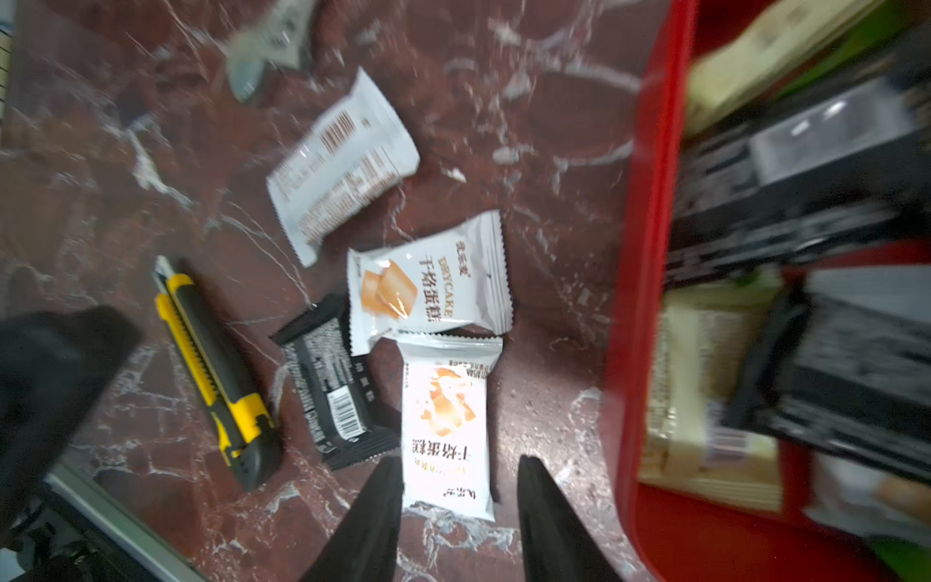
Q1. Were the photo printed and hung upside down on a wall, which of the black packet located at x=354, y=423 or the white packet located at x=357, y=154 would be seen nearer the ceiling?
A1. the black packet

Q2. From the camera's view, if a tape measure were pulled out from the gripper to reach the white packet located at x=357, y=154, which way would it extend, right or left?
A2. left

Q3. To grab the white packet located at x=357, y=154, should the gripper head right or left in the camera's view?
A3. left

